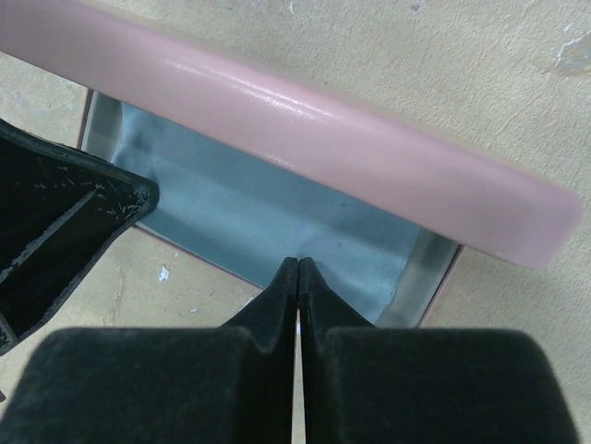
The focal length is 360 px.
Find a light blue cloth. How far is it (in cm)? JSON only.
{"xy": [241, 212], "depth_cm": 15.7}
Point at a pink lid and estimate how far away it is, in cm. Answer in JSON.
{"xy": [500, 210], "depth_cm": 7.5}
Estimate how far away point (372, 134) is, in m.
0.076
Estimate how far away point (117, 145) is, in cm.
16.7
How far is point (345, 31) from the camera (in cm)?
13.7
